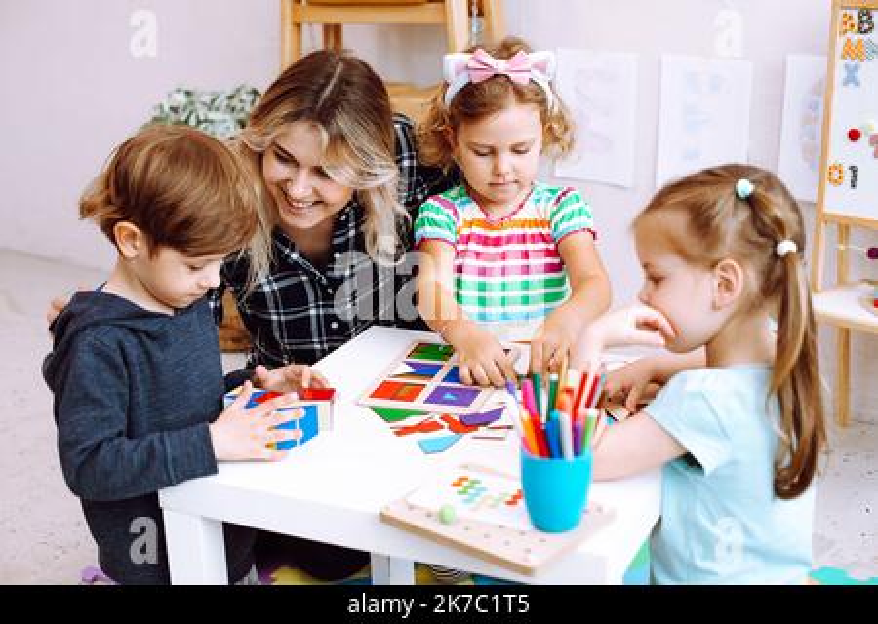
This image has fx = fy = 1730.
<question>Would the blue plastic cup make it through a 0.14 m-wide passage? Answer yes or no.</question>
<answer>yes</answer>
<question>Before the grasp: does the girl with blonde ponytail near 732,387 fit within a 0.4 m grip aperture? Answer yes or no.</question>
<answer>yes</answer>
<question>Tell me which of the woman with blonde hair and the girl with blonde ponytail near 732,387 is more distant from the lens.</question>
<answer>woman with blonde hair</answer>
